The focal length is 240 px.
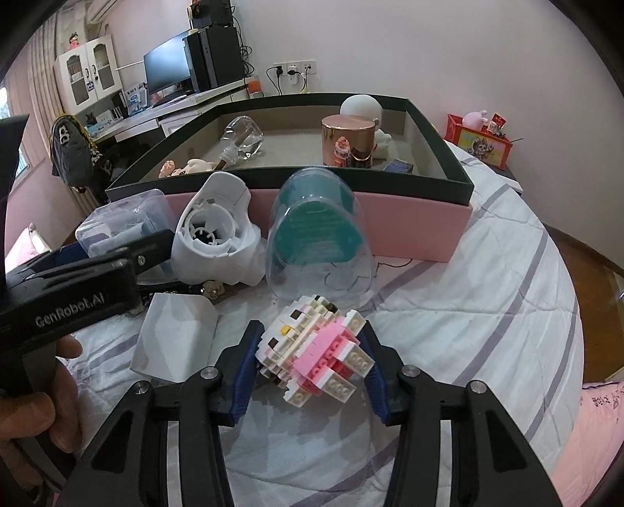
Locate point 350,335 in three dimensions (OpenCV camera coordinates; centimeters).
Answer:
(1.6, 2.4, 8.4)

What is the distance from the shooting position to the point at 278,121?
11.76 inches

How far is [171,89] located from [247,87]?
2.330 feet

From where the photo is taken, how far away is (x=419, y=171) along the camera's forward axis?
20.2 cm

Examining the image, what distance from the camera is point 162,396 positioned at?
6.5 centimetres

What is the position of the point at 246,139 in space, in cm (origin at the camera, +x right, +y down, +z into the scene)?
(-7.0, -14.6, 24.0)

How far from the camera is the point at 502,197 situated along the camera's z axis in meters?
0.182

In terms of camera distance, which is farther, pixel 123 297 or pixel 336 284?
pixel 336 284

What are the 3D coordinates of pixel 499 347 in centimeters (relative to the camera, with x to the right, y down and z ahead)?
(10.8, 4.5, 9.8)

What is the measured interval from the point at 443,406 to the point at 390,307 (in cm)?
6.9

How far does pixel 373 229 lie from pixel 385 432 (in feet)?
0.356

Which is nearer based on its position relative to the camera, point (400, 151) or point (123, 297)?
point (123, 297)

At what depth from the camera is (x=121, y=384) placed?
0.101 meters

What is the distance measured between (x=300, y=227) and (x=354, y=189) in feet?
0.137

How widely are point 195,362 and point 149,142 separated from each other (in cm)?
221.9

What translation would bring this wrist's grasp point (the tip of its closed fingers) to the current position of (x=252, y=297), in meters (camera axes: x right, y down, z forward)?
(-0.034, -0.019, 0.010)

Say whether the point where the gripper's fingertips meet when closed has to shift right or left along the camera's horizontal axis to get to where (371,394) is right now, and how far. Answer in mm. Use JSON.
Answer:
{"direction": "right", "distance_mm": 23}

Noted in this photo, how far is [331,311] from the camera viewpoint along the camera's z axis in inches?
4.03

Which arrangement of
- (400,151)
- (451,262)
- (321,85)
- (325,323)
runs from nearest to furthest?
(325,323)
(451,262)
(400,151)
(321,85)

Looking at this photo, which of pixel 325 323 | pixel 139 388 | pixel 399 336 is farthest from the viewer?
pixel 399 336

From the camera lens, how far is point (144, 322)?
0.362 ft

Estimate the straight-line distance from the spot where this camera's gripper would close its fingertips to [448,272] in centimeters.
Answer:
9.5

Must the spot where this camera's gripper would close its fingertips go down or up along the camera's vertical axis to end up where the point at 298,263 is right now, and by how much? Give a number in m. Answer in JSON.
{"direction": "up", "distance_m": 0.038}

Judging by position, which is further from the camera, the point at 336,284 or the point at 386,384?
the point at 336,284

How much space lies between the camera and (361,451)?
0.080 m

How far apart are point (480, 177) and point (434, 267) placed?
0.166m

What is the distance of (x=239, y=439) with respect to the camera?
8.7cm
